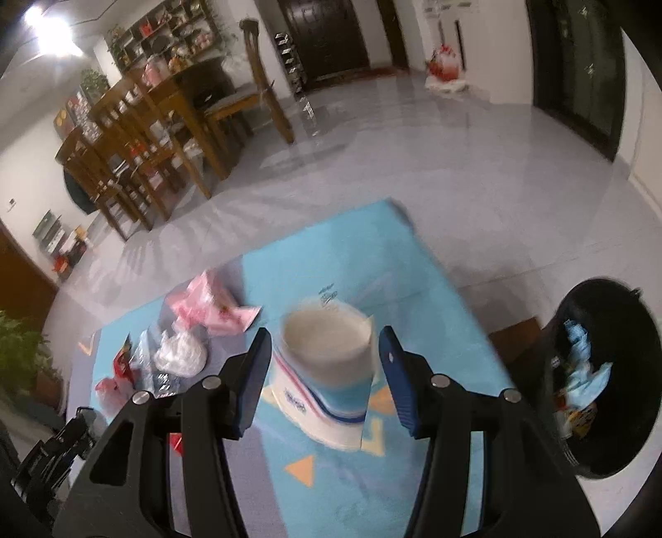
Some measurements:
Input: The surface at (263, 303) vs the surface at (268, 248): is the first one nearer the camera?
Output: Yes
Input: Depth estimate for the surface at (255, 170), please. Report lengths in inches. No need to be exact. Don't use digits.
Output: Fifty-four inches
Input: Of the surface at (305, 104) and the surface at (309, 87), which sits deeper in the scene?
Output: The surface at (309, 87)
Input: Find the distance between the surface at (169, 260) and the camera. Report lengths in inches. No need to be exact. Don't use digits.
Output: Forty-two inches
